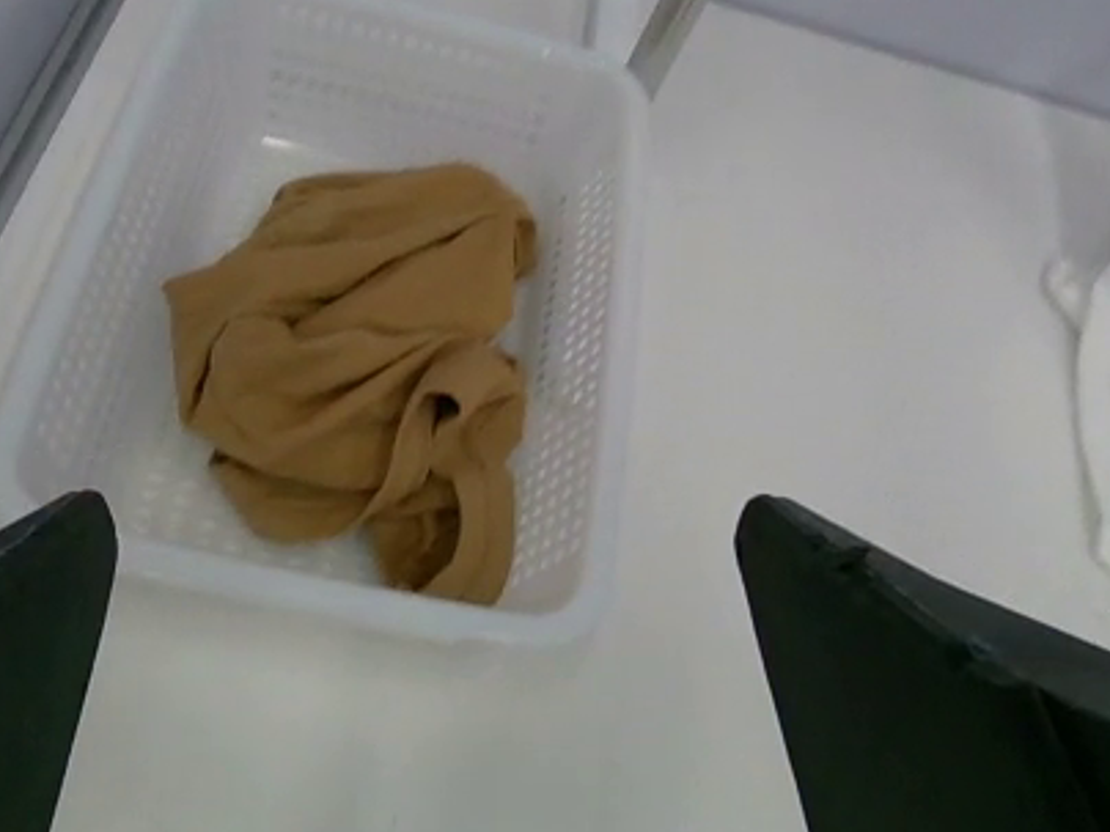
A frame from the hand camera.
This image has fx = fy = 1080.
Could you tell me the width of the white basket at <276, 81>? Probably around 267 millimetres.
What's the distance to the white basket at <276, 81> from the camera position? It's about 624 millimetres away.
